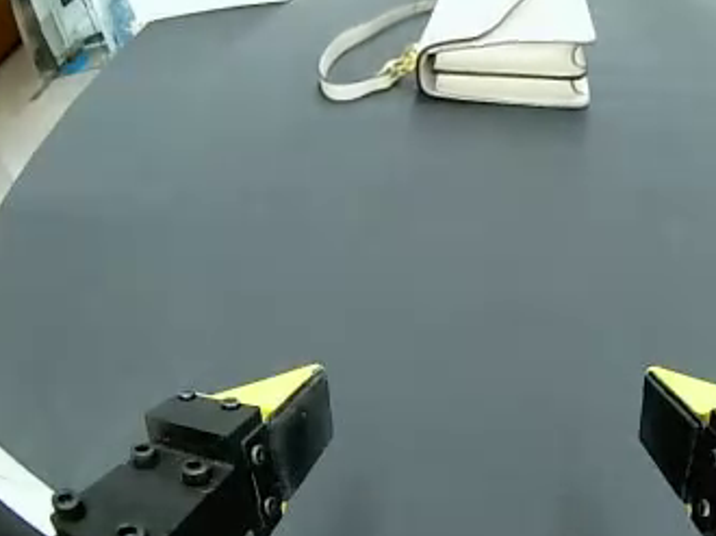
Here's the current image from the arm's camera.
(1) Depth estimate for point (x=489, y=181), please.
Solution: That's 0.295 m.
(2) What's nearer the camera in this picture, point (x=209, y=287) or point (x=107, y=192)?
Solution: Point (x=209, y=287) is in front.
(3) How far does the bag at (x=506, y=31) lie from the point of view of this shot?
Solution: Close to 0.303 m.
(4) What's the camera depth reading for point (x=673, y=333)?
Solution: It's roughly 0.206 m from the lens.
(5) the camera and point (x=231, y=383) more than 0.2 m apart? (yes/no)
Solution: Yes.
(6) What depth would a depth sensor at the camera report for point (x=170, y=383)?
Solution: 0.261 m, roughly.
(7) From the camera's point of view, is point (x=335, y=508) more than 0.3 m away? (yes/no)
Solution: No.
